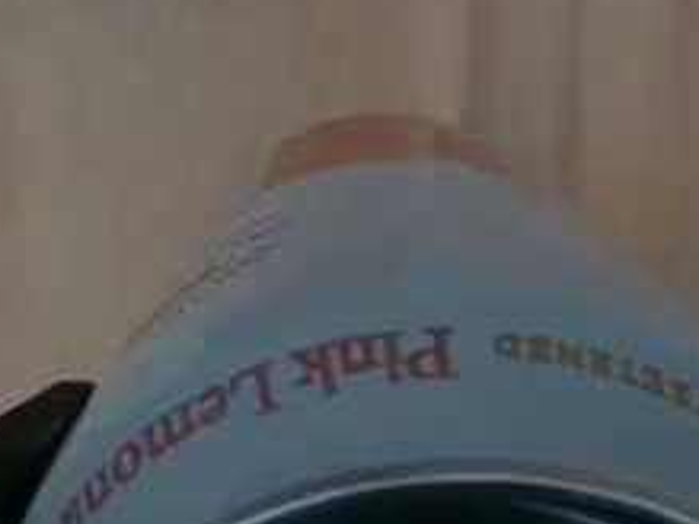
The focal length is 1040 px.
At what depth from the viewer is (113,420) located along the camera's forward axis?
0.071 m

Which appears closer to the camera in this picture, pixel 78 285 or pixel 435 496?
pixel 435 496

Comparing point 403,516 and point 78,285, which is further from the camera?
point 78,285

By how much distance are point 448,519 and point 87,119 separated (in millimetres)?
169

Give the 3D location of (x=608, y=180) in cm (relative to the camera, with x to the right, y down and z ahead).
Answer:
(6.0, -1.9, 24.2)

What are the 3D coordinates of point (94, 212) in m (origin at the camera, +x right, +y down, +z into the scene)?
(-0.053, -0.010, 0.212)

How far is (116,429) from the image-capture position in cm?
7.0

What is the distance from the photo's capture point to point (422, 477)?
0.189 ft

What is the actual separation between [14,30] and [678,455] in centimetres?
18.2

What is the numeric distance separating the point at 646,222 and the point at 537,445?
19.2cm

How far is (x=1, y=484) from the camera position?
8.0 centimetres

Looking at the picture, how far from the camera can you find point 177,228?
0.688 ft

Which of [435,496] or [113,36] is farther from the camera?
[113,36]

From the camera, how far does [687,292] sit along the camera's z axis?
0.242m

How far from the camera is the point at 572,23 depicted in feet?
0.791

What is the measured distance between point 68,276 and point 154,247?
0.020 m

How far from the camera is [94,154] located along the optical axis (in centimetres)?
21.1

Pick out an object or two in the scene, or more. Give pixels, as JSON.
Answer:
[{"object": "pale Pink Lemonade can", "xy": [435, 410]}]
